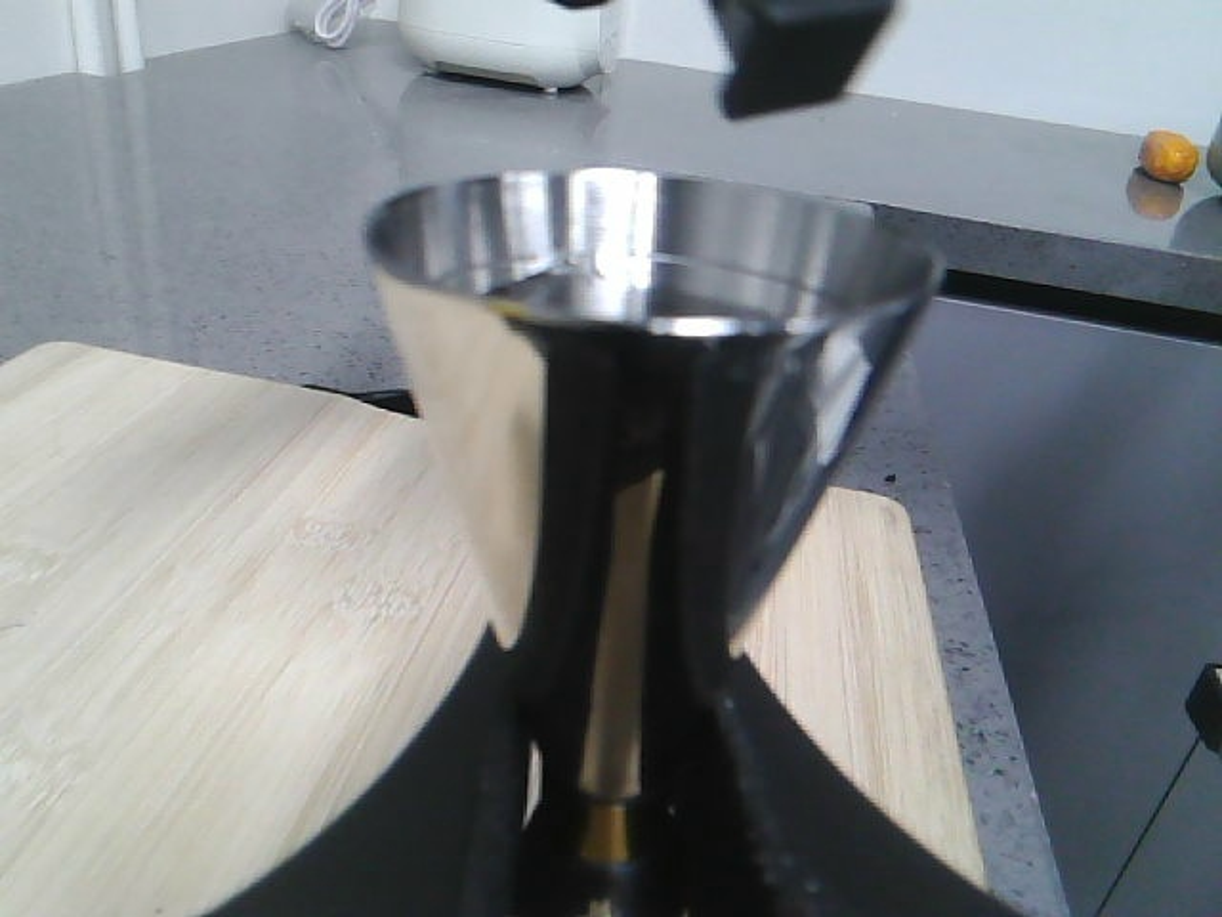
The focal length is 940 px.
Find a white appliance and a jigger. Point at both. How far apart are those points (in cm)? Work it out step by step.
White appliance: pixel (537, 42), depth ≈ 88.1 cm
Jigger: pixel (646, 354), depth ≈ 6.2 cm
Offset in the image plane ≈ 35.4 cm
Depth offset = 88.1 - 6.2 = 81.9 cm
Straight-line distance = √(offset in the image plane² + depth offset²) = √(35.4² + 81.9²) = 89.2 cm
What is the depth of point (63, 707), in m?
0.18
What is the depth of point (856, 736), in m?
0.20
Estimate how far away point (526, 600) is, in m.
0.08
